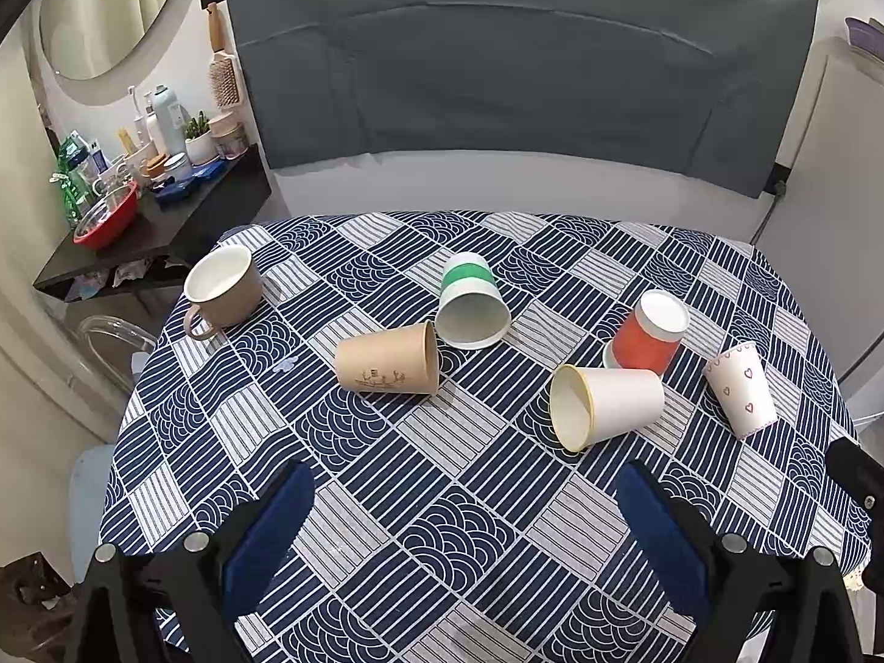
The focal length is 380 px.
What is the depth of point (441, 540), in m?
0.275
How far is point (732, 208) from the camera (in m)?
0.686
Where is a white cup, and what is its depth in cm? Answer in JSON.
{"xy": [594, 405], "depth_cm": 27.2}
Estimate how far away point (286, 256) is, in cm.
47.4
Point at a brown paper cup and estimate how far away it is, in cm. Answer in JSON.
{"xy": [391, 361], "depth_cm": 30.9}
